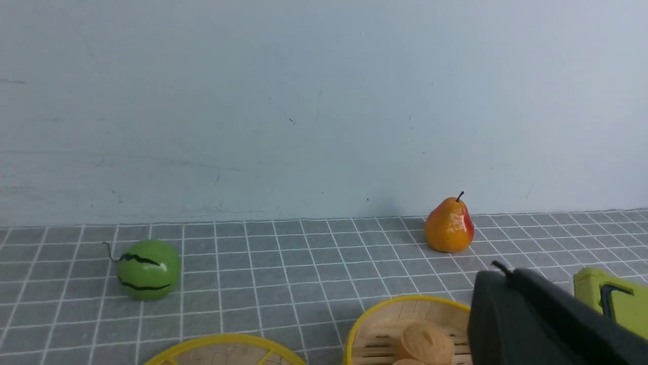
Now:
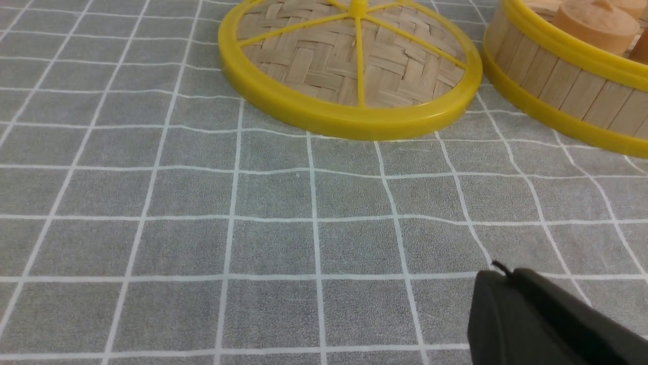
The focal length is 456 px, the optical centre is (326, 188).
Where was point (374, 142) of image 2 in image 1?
out of view
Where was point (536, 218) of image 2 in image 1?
out of view
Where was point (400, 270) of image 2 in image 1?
out of view
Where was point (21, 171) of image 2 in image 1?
out of view
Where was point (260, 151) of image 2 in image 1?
out of view
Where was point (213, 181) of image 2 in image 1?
out of view
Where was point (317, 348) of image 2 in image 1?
out of view
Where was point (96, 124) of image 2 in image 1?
out of view
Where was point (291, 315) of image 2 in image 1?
out of view
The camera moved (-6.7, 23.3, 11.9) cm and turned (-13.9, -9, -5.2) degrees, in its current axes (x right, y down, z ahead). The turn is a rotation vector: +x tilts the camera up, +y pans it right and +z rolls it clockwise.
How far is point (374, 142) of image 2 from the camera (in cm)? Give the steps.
Match in image 1: out of view, so can't triangulate
Depth by eye: about 32.5 cm
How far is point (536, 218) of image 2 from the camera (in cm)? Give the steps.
Match in image 1: out of view, so can't triangulate
Depth by eye: about 29.1 cm
